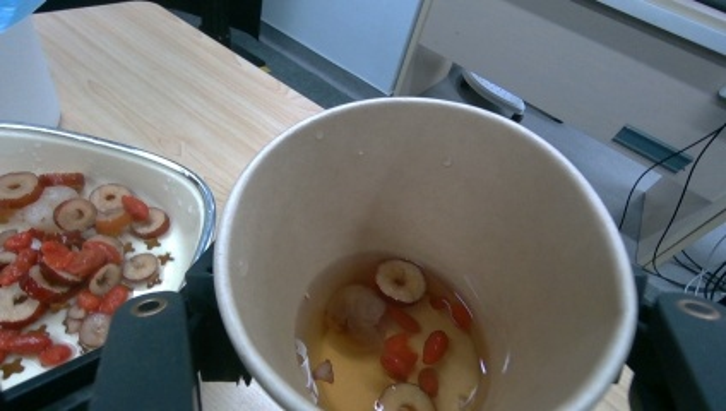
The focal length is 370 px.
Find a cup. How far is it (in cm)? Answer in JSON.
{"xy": [428, 172], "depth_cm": 11.3}
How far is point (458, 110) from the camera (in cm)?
9.5
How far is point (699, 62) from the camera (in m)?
1.016
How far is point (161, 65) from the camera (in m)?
0.454
